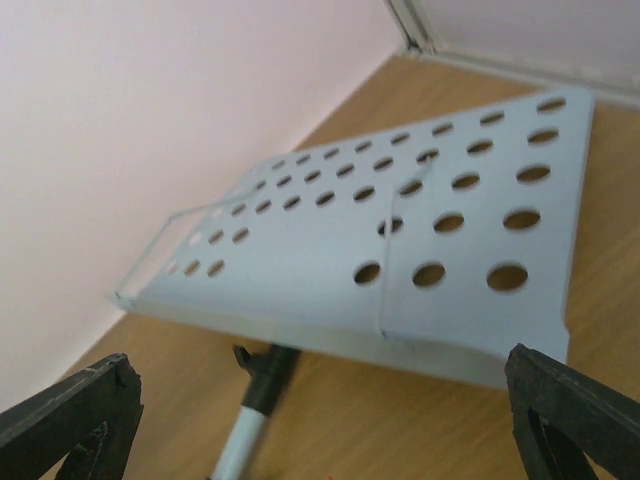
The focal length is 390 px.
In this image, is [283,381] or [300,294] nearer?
[300,294]

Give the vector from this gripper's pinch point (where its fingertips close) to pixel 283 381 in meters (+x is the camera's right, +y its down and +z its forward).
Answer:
(-0.030, 0.076, 0.209)

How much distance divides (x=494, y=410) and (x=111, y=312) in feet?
1.820

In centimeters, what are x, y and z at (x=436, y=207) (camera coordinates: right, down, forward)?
(7.8, -2.3, 26.7)

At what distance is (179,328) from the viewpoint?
0.453 meters

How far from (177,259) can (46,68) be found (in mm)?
244

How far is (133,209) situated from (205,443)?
32.6 centimetres

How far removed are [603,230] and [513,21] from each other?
25.3cm

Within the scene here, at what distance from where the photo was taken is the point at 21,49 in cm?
39.6

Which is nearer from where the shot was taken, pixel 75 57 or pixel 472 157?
pixel 472 157

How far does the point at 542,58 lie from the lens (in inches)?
14.61

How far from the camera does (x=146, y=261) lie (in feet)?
1.848

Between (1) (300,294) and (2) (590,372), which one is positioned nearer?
(2) (590,372)

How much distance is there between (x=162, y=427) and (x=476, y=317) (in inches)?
12.87

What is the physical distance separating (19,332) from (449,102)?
638 mm

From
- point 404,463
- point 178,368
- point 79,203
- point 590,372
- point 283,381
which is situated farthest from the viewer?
point 79,203

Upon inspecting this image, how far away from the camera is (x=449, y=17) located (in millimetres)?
457

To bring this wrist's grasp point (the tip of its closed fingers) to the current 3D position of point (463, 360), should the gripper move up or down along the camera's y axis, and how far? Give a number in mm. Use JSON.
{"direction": "down", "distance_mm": 22}

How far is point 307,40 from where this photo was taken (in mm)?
495

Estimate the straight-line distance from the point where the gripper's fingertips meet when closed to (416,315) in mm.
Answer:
124

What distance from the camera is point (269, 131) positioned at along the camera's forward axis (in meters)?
0.537

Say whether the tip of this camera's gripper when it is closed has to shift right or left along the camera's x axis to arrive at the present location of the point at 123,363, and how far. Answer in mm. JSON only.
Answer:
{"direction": "left", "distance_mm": 47}

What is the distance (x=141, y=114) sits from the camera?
46.7 centimetres

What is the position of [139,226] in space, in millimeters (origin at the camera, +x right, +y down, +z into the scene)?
(-250, -21, 535)

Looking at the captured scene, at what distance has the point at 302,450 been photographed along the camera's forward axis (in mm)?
271

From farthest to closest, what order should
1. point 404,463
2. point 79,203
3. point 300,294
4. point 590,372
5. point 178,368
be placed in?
point 79,203
point 178,368
point 300,294
point 404,463
point 590,372

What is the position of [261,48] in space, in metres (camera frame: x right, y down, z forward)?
(-0.074, -0.238, 0.479)
